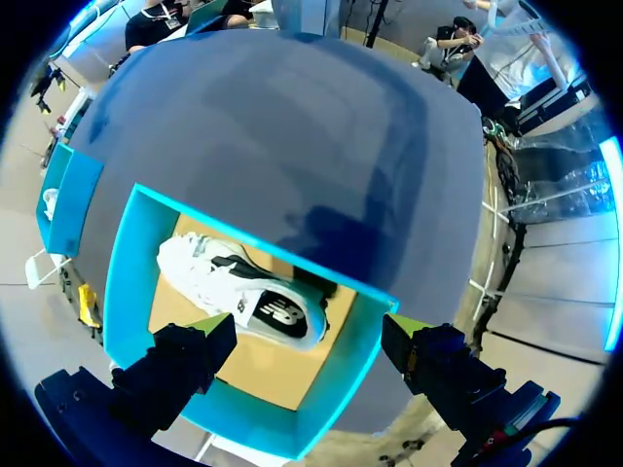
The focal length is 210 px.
range offset point (486, 263) behind point (278, 327)	85cm
depth at point (390, 387)	32cm
farther of point (280, 254) and point (458, 208)	Point (458, 208)
viewer distance to point (318, 101)	37cm
point (357, 193) distance to camera	35cm
3D dist point (318, 101) to point (390, 387)	62cm
